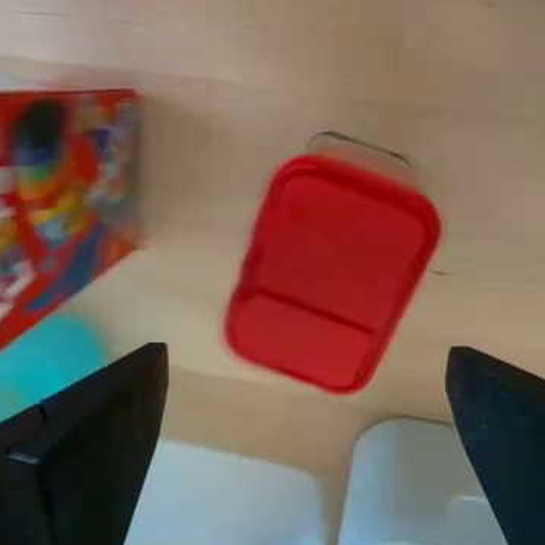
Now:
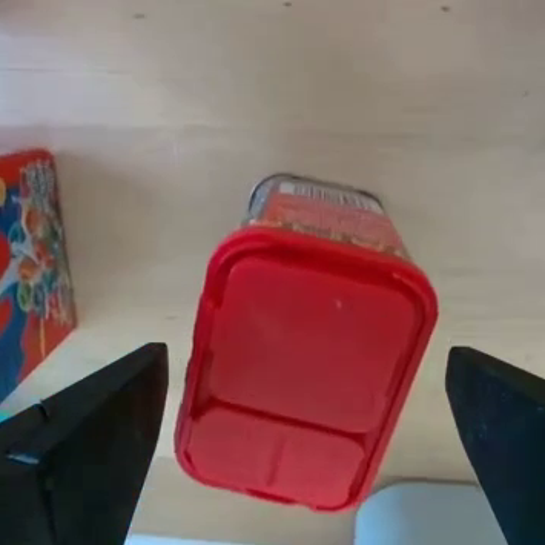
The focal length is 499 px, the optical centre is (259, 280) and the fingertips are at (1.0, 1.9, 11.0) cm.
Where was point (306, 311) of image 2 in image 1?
[341, 223]
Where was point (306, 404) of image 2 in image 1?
[331, 298]
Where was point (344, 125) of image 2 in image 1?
[388, 95]
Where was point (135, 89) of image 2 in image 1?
[214, 47]
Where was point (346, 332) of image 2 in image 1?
[369, 243]
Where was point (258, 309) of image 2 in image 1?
[305, 218]
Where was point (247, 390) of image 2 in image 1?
[288, 282]
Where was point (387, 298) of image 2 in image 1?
[405, 220]
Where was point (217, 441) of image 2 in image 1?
[258, 320]
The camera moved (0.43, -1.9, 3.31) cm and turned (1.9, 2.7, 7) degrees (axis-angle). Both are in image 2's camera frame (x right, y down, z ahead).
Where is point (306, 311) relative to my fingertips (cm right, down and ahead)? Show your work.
Match in image 1: (341, 223)
Lens distortion: small
Corrected for the turn = (341, 223) rotated by (-1.9, -2.7, -7) degrees = (310, 232)
Disparity in y = 232 - 311 = -79 px
Pixels from centre = 232 - 280 = -48 px
Depth = (focal length * move down - pixels from centre * move ahead) / disparity = (499 * (-1.9) - (-48) * 3.31) / (-79) = (-948.1 - (-158.88)) / (-79) = -789.22 / (-79) = 10.0 cm
Right of the camera = (x - centre x) * depth / focal length = (306 - 259) * 10.0 / 499 = 0.9 cm
Down from the camera = (y - centre y) * depth / focal length = (311 - 280) * 10.0 / 499 = 0.6 cm
Offset = (right, down, depth) - fingertips = (0.9, 0.6, 10.0) - (1.0, 1.9, 11.0) = (-0.1, -1.3, -1.0) cm
Would the fingertips close on that exact spot? maybe
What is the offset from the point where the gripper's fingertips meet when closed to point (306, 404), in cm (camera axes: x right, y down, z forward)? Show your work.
Match in image 1: (331, 298)
Lens distortion: small
Corrected for the turn = (331, 298) rotated by (-1.9, -2.7, -7) degrees = (310, 307)
Disparity in y = 307 - 404 = -97 px
Pixels from centre = 307 - 280 = 27 px
Depth = (focal length * move down - pixels from centre * move ahead) / disparity = (499 * (-1.9) - 27 * 3.31) / (-97) = (-948.1 - 89.37) / (-97) = -1037.47 / (-97) = 10.7 cm
Right of the camera = (x - centre x) * depth / focal length = (306 - 259) * 10.7 / 499 = 1.0 cm
Down from the camera = (y - centre y) * depth / focal length = (404 - 280) * 10.7 / 499 = 2.7 cm
Offset = (right, down, depth) - fingertips = (1.0, 2.7, 10.7) - (1.0, 1.9, 11.0) = (0.0, 0.8, -0.3) cm
Would the fingertips close on that exact spot? yes
